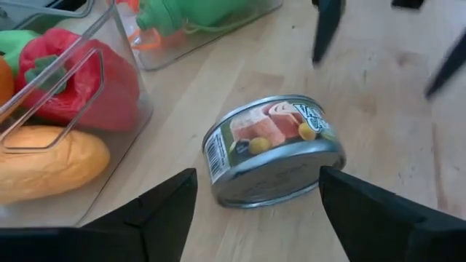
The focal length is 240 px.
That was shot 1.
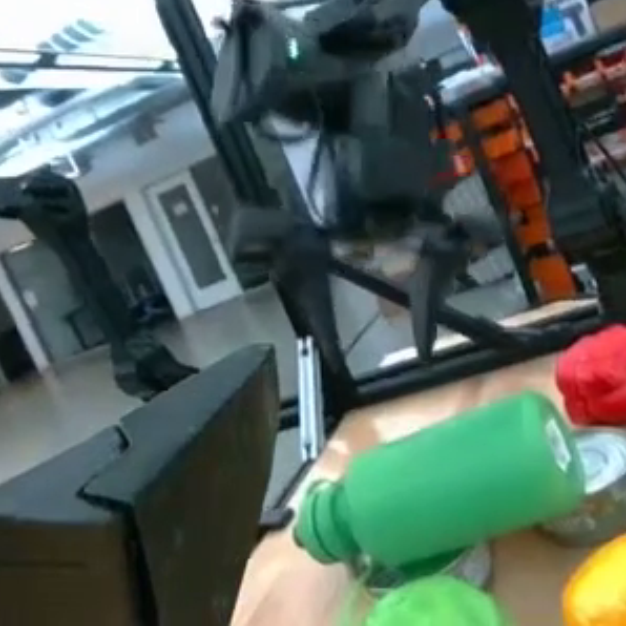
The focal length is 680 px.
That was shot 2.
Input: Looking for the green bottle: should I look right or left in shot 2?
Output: Right.
